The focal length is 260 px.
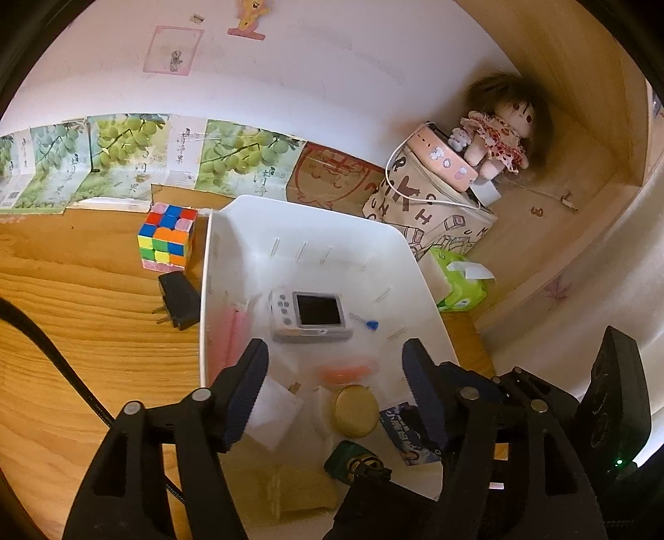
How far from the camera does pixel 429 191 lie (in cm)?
34.3

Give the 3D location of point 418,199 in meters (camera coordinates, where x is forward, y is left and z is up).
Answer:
(0.345, -0.125, 0.113)

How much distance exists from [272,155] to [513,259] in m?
0.462

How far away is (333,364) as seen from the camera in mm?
277

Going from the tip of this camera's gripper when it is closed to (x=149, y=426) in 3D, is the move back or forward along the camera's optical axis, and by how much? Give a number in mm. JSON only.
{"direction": "back", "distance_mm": 73}

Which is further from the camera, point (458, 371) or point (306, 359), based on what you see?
point (306, 359)

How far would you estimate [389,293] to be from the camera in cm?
34.9

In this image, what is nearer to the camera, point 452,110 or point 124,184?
point 124,184

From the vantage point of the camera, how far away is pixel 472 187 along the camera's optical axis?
0.376 metres

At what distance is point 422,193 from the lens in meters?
0.353

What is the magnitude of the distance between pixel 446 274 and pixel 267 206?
0.294 m

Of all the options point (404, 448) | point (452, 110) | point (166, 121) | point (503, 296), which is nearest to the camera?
point (404, 448)

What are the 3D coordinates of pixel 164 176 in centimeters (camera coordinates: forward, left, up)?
(32.1, 27.1, 16.3)

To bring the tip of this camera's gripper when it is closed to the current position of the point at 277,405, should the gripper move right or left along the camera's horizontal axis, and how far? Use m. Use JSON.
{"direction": "left", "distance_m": 0.047}

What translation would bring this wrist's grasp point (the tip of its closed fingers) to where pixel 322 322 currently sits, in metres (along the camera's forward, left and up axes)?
(0.144, 0.011, -0.014)

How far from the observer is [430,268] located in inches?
16.40

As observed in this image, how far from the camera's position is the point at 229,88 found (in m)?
0.257

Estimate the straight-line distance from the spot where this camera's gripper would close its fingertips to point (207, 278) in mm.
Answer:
111

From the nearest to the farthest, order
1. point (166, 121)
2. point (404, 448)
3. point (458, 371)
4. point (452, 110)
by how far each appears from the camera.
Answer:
point (458, 371) → point (404, 448) → point (166, 121) → point (452, 110)

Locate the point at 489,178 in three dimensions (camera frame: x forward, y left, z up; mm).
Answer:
(342, -259, 163)

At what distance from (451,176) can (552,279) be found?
25.7 centimetres

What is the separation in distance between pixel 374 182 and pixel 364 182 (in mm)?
22

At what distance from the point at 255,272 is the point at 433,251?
293 mm

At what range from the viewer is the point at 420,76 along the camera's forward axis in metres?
0.291

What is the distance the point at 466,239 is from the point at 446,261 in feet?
0.222

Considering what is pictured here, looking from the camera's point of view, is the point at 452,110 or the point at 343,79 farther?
the point at 452,110

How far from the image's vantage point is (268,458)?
183 millimetres
